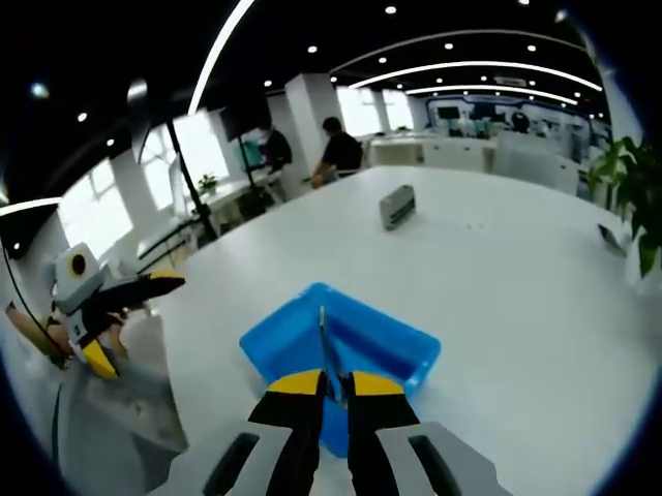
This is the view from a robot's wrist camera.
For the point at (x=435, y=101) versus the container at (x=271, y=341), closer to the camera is the container at (x=271, y=341).
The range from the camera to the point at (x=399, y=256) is three hundred sixty-eight millimetres.
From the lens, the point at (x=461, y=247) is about three hundred forty-five millimetres away.
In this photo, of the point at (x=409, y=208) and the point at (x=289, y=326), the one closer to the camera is the point at (x=289, y=326).
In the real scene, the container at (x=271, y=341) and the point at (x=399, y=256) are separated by two hundred fifty millimetres, point to point.
